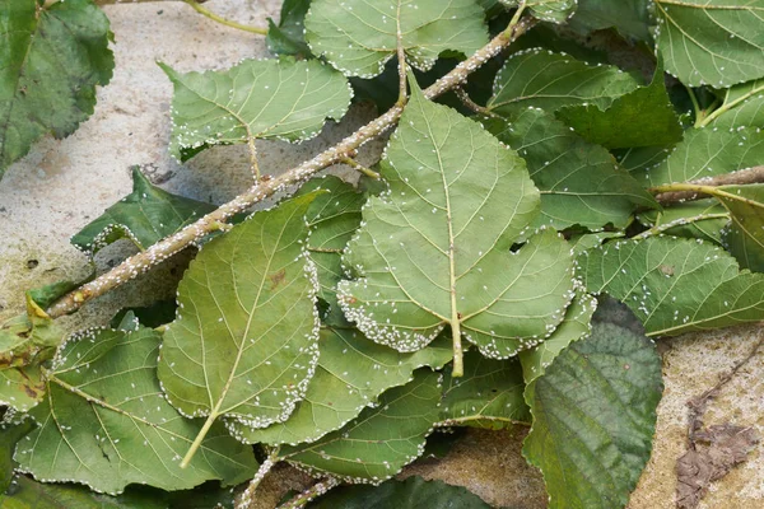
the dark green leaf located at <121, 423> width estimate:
0.066 metres.
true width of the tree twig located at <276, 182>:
0.006 metres.
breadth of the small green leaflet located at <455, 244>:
0.087 metres.
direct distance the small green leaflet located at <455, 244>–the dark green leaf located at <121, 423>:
0.150 metres.
